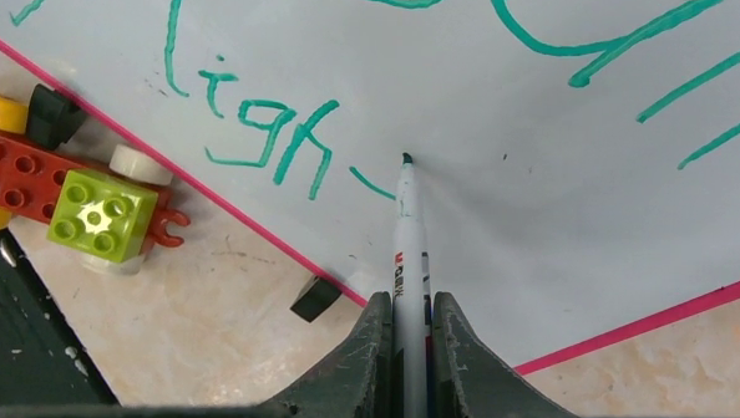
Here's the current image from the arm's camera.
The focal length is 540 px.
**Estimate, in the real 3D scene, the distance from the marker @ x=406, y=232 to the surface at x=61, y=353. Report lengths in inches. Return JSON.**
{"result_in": 9.1}

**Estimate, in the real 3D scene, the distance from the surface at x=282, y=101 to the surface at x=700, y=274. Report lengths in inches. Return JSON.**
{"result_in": 5.9}

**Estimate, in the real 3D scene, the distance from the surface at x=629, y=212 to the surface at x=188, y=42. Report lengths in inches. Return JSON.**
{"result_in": 6.2}

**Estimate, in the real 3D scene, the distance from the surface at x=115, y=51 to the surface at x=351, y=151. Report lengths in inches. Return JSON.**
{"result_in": 4.0}

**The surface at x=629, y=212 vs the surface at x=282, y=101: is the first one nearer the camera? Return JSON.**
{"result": true}

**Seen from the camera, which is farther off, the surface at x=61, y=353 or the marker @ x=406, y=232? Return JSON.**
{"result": "surface at x=61, y=353"}

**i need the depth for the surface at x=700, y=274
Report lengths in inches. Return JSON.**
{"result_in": 6.2}

